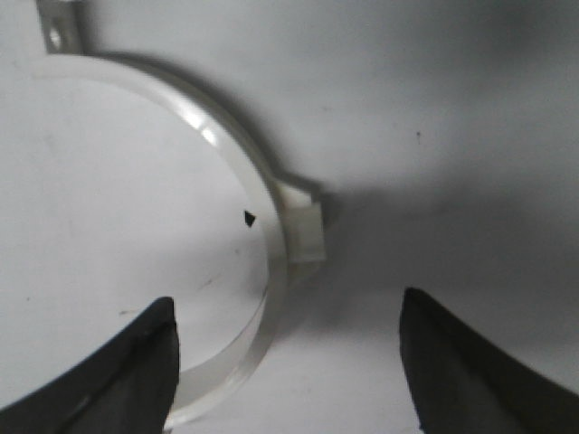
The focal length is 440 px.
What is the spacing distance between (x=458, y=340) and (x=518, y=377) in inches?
0.55

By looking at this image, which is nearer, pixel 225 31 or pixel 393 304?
pixel 225 31

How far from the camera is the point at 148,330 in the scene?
0.094 m

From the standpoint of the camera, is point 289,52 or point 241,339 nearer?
point 289,52

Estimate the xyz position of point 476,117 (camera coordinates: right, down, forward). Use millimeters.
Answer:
(60, -28, 142)

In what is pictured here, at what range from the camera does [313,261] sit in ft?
0.495

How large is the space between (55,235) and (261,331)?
0.080 metres

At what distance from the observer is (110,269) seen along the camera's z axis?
16.2 cm

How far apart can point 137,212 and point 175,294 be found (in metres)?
0.033

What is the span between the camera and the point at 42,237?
15.9 centimetres

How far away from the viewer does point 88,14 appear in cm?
13.9

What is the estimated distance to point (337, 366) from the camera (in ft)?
0.552

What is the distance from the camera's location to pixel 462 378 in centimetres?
8.1

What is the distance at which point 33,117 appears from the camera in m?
0.148

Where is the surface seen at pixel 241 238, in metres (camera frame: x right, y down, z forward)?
(-0.016, 0.011, 0.157)

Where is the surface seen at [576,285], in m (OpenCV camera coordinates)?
(0.101, 0.027, 0.156)

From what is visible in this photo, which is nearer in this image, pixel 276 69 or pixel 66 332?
pixel 276 69

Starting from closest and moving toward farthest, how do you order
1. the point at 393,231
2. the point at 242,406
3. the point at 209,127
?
1. the point at 209,127
2. the point at 393,231
3. the point at 242,406

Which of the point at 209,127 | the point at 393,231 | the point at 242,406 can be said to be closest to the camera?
the point at 209,127

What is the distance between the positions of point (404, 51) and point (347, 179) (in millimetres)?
43

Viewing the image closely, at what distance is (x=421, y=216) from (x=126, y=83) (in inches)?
4.03

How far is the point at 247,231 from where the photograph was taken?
0.156 m

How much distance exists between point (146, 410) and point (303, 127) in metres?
0.093
